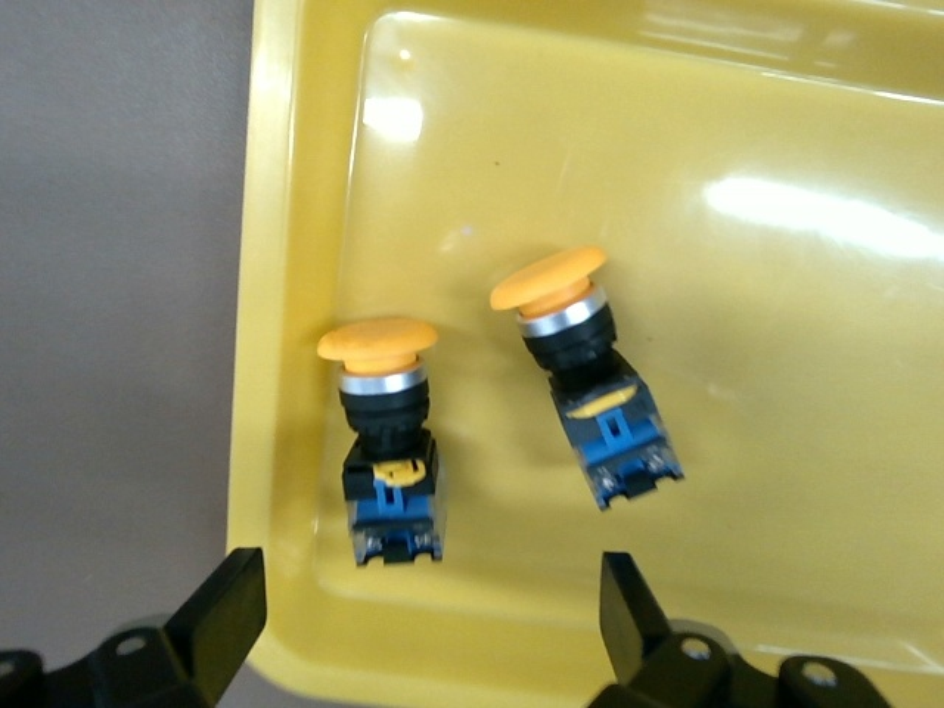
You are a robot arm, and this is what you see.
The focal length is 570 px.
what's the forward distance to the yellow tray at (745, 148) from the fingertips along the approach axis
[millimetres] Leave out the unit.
38
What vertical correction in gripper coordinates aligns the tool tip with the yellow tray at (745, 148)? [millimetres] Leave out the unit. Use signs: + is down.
-125
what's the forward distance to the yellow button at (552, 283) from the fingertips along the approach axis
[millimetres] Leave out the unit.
13
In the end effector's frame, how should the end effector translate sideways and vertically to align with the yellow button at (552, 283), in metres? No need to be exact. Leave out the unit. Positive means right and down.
[0.03, -0.08]
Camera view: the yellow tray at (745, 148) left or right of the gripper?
right
